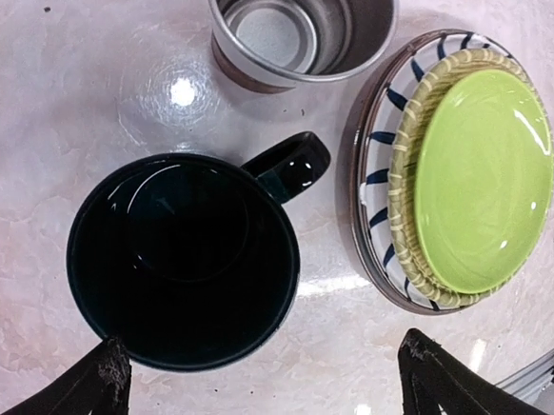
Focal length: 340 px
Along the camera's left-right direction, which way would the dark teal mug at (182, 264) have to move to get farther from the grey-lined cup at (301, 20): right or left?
Left.
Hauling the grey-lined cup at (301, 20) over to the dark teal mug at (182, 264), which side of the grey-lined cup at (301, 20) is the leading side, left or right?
Left.
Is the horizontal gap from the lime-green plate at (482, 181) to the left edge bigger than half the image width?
Yes.
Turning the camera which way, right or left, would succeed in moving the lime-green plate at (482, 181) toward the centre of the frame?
Right.
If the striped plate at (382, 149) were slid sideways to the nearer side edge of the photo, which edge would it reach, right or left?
Right.
